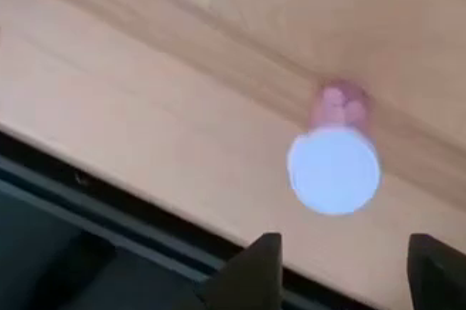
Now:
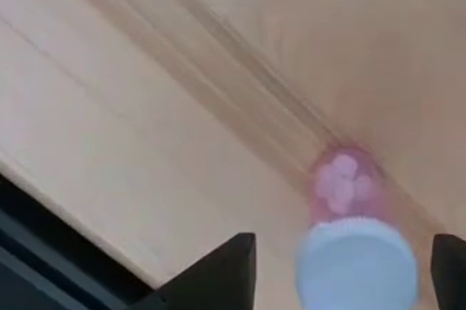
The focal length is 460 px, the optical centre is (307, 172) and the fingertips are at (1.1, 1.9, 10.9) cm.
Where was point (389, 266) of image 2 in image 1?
[353, 156]
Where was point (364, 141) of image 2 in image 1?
[348, 76]
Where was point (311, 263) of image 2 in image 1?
[297, 166]
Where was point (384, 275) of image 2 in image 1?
[351, 163]
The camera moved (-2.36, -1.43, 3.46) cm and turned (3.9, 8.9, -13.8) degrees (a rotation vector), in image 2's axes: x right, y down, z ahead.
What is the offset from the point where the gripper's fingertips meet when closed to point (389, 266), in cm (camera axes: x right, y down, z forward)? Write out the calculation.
In image 1: (353, 156)
Lens distortion: small
Corrected for the turn = (353, 156) rotated by (-3.9, -8.9, 13.8) degrees = (281, 190)
Shift in x = 281 - 389 = -108 px
Pixels from centre = 281 - 307 = -26 px
Depth = (focal length * move right - pixels from centre * move ahead) / shift = (460 * (-2.36) - (-26) * 3.46) / (-108) = (-1085.6 - (-89.96)) / (-108) = -995.64 / (-108) = 9.2 cm
Right of the camera = (x - centre x) * depth / focal length = (389 - 307) * 9.2 / 460 = 1.6 cm
Down from the camera = (y - centre y) * depth / focal length = (266 - 172) * 9.2 / 460 = 1.9 cm
Offset = (right, down, depth) - fingertips = (1.6, 1.9, 9.2) - (1.1, 1.9, 10.9) = (0.5, 0.0, -1.7) cm
Would the fingertips close on that exact spot? yes
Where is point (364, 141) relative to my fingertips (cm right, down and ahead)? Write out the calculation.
In image 1: (348, 76)
Lens distortion: small
Corrected for the turn = (348, 76) rotated by (-3.9, -8.9, 13.8) degrees = (295, 112)
Shift in x = 295 - 364 = -69 px
Pixels from centre = 295 - 307 = -12 px
Depth = (focal length * move right - pixels from centre * move ahead) / shift = (460 * (-2.36) - (-12) * 3.46) / (-69) = (-1085.6 - (-41.52)) / (-69) = -1044.08 / (-69) = 15.1 cm
Right of the camera = (x - centre x) * depth / focal length = (364 - 307) * 15.1 / 460 = 1.9 cm
Down from the camera = (y - centre y) * depth / focal length = (141 - 172) * 15.1 / 460 = -1.0 cm
Offset = (right, down, depth) - fingertips = (1.9, -1.0, 15.1) - (1.1, 1.9, 10.9) = (0.8, -2.9, 4.2) cm
Would the fingertips close on that exact spot? no
